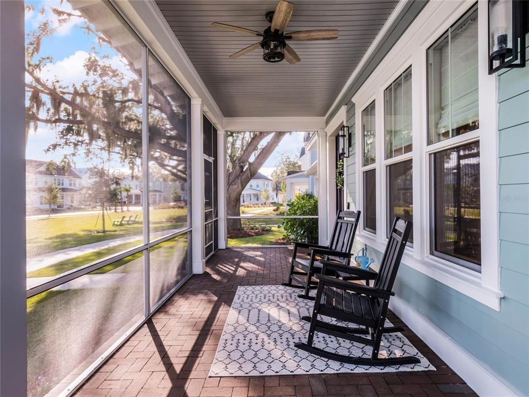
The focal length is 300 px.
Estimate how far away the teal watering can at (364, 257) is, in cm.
339.5
